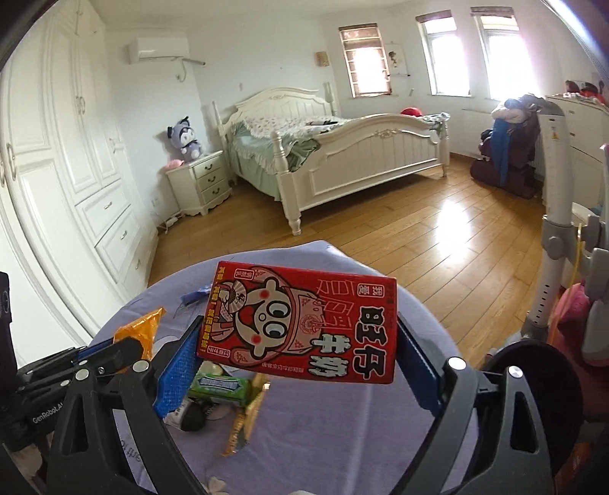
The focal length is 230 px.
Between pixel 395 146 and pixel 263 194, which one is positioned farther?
pixel 263 194

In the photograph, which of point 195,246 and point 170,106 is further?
point 170,106

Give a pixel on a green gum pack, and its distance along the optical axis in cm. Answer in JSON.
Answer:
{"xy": [221, 387], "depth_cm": 19.2}

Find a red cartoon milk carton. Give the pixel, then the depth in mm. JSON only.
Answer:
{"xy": [305, 343], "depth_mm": 90}

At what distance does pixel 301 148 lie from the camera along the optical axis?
1368 millimetres

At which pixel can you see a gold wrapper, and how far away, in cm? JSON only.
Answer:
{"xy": [247, 419], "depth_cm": 17.5}

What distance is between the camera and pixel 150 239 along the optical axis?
1829mm

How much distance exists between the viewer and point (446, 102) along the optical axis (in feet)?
7.36

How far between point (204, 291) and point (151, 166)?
2.48 m

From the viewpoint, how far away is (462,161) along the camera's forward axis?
2.39 meters

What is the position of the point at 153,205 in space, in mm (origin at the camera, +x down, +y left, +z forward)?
(-540, 1594, 2175)

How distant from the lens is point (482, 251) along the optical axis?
3.415 feet

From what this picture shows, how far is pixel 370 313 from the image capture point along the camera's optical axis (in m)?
0.09

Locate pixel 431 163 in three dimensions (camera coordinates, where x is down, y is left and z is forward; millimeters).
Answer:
(-899, -1313, 1930)

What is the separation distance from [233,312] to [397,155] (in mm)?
2005

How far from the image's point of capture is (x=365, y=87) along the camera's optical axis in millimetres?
2988

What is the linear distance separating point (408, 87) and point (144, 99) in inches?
142.04

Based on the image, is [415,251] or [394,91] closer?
[415,251]

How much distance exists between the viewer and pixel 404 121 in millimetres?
1572

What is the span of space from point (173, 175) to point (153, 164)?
28.5 centimetres
